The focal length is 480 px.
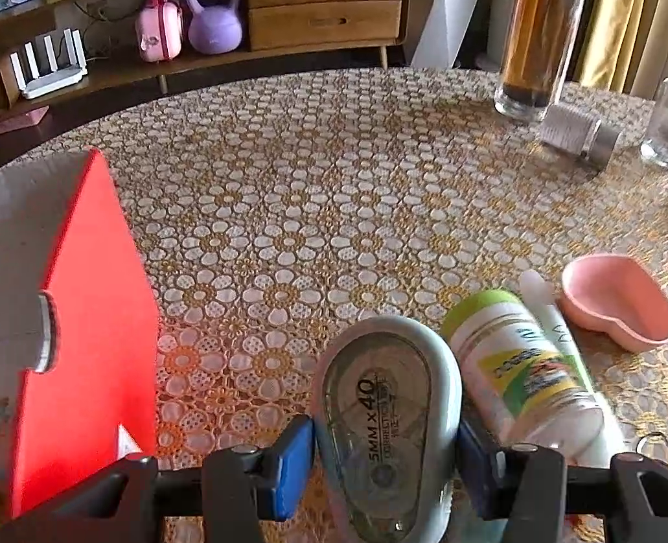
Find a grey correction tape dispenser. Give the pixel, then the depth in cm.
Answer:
[389, 449], 12.7 cm

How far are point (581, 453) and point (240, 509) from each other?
146 mm

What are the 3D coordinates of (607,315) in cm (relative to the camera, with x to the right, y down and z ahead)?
(16.4, 2.4, 25.8)

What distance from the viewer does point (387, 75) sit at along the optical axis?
0.501 metres

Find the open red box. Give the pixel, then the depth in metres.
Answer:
(83, 332), 0.151 metres

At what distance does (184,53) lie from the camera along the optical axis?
4.736 feet

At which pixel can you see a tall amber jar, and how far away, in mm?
(541, 47), 380 mm

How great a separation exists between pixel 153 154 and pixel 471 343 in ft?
1.041

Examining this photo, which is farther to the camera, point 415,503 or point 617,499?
point 415,503

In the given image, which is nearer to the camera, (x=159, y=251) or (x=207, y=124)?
(x=159, y=251)

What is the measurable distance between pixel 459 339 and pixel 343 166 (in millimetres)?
202

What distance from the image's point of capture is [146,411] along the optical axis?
207 mm

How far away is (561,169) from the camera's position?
1.226 feet

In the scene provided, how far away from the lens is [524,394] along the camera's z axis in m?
0.171

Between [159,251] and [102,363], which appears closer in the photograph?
[102,363]

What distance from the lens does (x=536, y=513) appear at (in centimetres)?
6.7

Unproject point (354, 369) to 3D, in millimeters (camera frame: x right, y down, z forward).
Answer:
(6, 28, 137)

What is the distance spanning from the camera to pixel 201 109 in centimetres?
44.8

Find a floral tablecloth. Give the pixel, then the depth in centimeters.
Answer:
[323,216], 32.6 centimeters

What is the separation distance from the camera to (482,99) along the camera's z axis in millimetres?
463

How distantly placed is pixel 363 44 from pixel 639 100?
1.184m
